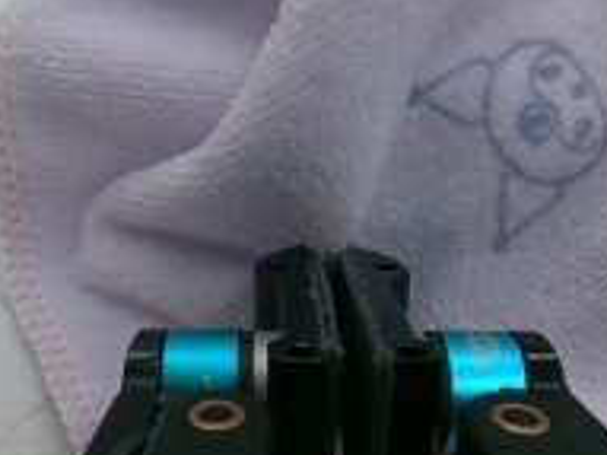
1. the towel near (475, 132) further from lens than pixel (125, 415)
Yes
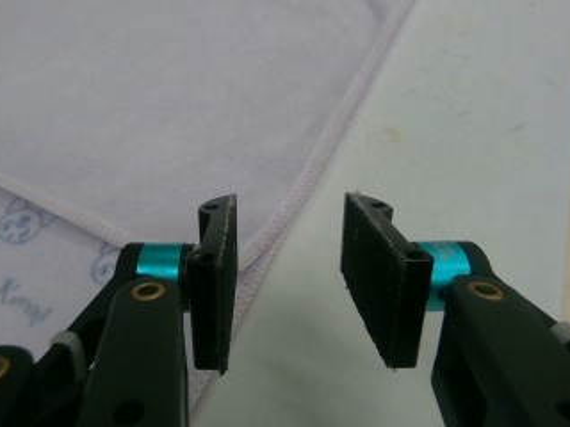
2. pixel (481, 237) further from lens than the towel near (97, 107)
No
